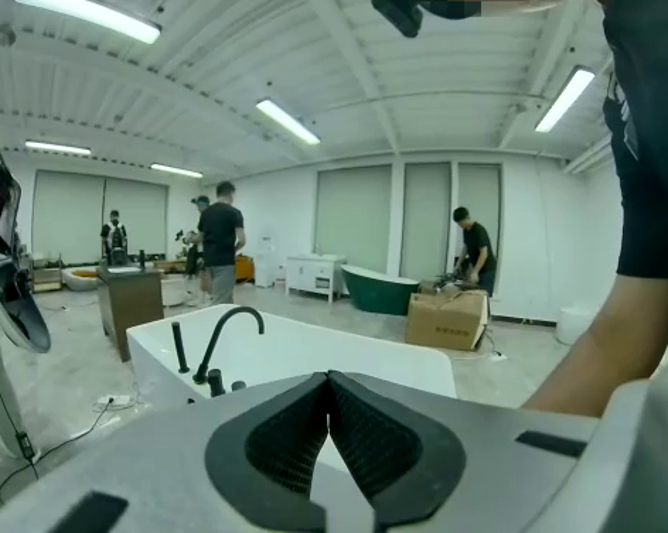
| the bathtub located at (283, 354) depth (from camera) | 1.25 meters |
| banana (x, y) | can't see any banana |
